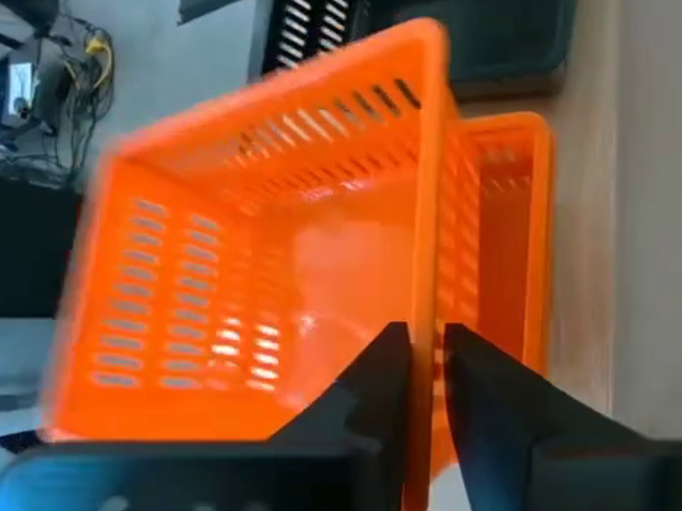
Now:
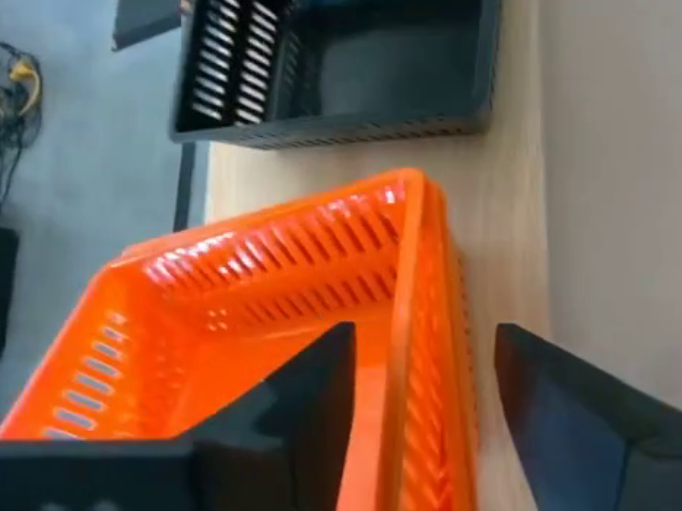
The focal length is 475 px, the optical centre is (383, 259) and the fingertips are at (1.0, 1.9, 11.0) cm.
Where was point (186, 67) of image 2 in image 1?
[270, 22]
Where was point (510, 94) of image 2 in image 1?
[584, 62]
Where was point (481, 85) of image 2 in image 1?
[559, 46]
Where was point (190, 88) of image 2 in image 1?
[275, 40]
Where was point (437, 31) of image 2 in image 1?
out of view
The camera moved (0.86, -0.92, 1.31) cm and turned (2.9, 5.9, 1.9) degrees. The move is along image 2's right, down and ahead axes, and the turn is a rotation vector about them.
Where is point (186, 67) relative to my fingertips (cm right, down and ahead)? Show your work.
Match in image 1: (270, 22)
Lens distortion: small
Without the rotation = (270, 22) rotated by (-2.9, -5.9, -1.9) degrees = (213, 49)
Shift in x = 213 − 186 = 27 px
Pixels from centre = 213 − 383 = -170 px
Depth = (focal length × move right − pixels from centre × move ahead) / shift = (475 × 0.86 − (-170) × 1.31) / 27 = (408.5 − (-222.7)) / 27 = 631.2 / 27 = 23.4 cm
Right of the camera ≈ -9.8 cm
Down from the camera ≈ -9.6 cm
From the fingertips = (right, down, depth) − fingertips = (-9.8, -9.6, 23.4) − (1.0, 1.9, 11.0) = (-10.8, -11.5, 12.4) cm
Between the fingers? no
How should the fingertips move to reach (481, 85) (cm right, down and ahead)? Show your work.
Match in image 1: (559, 46)
Lens distortion: small
Without the rotation = (559, 46) rotated by (-2.9, -5.9, -1.9) degrees = (496, 76)
Shift in x = 496 − 481 = 15 px
Pixels from centre = 496 − 383 = 113 px
Depth = (focal length × move right − pixels from centre × move ahead) / shift = (475 × 0.86 − 113 × 1.31) / 15 = (408.5 − 148.03) / 15 = 260.47 / 15 = 17.4 cm
Right of the camera = (x − centre x) × depth / focal length = (481 − 383) × 17.4 / 475 = 3.6 cm
Down from the camera = (y − centre y) × depth / focal length = (85 − 259) × 17.4 / 475 = -6.4 cm
From the fingertips = (right, down, depth) − fingertips = (3.6, -6.4, 17.4) − (1.0, 1.9, 11.0) = (2.6, -8.3, 6.4) cm
Between the fingers? no
